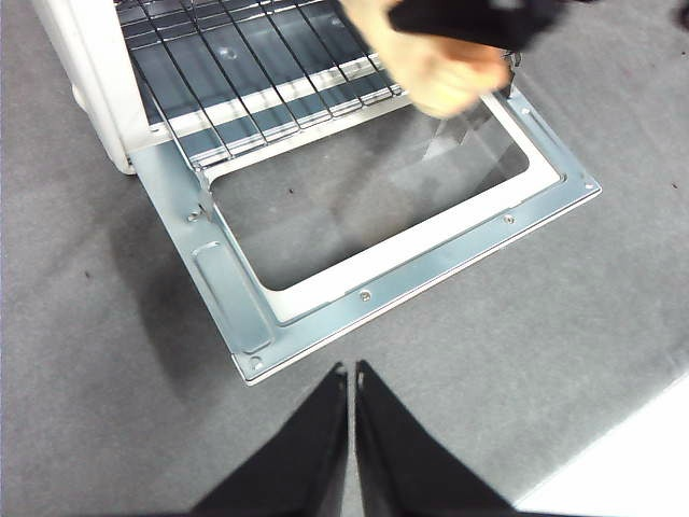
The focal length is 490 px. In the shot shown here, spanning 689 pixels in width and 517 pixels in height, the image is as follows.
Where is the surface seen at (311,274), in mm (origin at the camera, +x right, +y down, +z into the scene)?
(-29, 10, 342)

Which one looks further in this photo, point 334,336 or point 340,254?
point 340,254

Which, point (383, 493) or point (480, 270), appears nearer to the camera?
point (383, 493)

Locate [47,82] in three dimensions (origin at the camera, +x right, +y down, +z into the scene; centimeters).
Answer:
(-22.7, -13.2, 36.5)

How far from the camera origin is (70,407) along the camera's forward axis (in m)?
0.280

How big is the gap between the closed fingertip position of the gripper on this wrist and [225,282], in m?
0.167

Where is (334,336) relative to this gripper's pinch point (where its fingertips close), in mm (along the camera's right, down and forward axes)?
(-11, 18, 151)

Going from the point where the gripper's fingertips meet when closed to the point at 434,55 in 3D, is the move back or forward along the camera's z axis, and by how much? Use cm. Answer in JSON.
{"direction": "forward", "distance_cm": 11.6}

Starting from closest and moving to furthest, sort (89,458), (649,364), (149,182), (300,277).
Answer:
(89,458) < (149,182) < (300,277) < (649,364)

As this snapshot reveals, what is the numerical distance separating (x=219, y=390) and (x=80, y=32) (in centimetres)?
20.2

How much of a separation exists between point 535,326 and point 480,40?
213 mm

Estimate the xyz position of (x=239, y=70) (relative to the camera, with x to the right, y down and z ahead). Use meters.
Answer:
(-0.081, -0.136, 0.352)

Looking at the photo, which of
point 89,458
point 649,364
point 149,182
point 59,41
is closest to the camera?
point 59,41

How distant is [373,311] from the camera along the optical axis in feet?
0.963

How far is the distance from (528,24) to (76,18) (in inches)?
7.70

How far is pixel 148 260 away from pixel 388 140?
20.7cm

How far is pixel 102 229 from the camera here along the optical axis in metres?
0.327

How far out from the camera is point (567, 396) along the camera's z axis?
34.0 cm

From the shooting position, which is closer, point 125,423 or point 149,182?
point 125,423

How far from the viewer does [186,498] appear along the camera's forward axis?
27.3 centimetres

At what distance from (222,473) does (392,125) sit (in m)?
0.289

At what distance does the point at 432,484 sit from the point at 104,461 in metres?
0.263

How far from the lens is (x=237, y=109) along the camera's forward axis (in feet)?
1.072

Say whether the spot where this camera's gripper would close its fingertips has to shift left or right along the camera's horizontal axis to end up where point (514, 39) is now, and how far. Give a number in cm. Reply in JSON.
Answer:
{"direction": "right", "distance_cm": 7.2}

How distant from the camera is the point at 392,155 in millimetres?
398

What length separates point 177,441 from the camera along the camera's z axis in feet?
0.929

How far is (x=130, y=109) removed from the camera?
273mm
